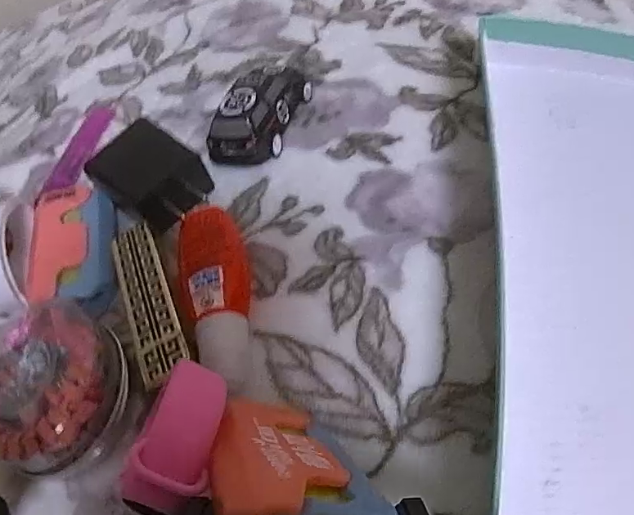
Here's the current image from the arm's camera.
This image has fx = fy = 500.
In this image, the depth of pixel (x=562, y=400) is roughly 145 mm.
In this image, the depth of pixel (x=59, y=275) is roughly 197 mm.
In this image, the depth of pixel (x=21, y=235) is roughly 210 mm.
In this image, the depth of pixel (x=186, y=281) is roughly 184 mm.
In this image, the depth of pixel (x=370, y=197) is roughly 211 mm.
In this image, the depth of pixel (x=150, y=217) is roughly 212 mm.
